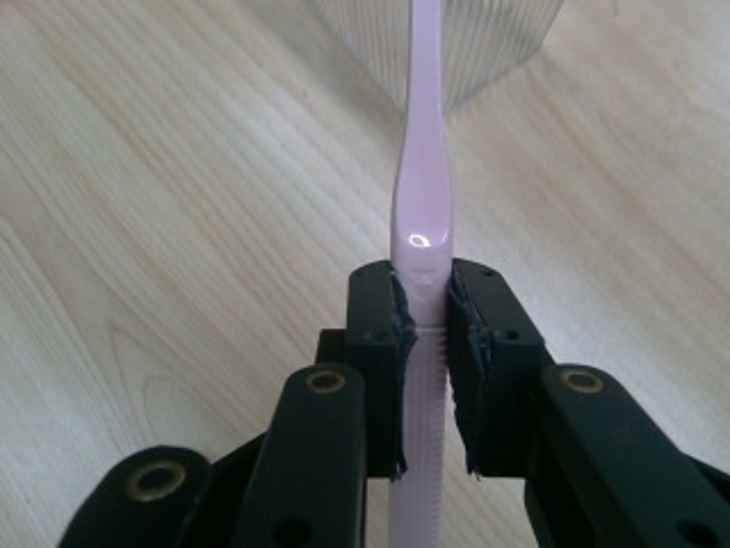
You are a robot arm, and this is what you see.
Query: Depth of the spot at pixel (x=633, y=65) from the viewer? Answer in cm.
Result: Somewhere near 23.8 cm.
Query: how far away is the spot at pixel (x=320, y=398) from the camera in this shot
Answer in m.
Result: Roughly 0.067 m from the viewpoint.
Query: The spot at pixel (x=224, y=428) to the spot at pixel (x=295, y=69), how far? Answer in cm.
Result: Just about 17.3 cm.
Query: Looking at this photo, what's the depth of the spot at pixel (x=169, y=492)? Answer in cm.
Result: Depth: 5.6 cm.
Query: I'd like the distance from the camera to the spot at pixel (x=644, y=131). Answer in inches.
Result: Roughly 9.0 in from the viewpoint.
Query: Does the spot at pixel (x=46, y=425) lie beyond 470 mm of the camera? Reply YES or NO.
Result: NO
